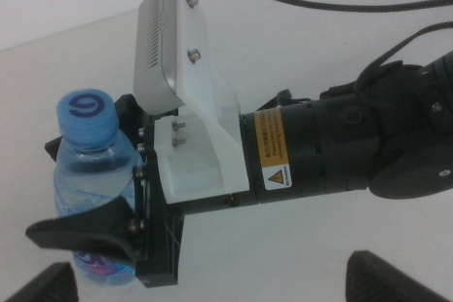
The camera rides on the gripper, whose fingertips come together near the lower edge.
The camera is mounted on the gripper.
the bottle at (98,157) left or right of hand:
left
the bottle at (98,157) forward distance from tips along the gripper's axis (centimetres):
14
